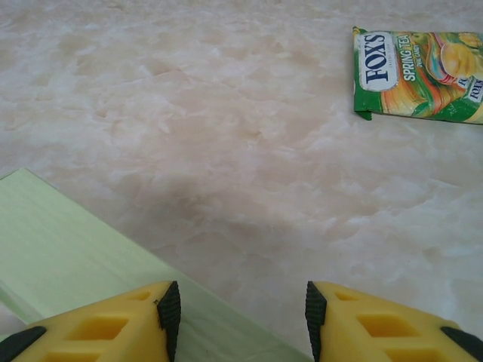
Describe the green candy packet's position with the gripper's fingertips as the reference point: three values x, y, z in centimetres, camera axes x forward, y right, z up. 18.4, 16.0, 13.8
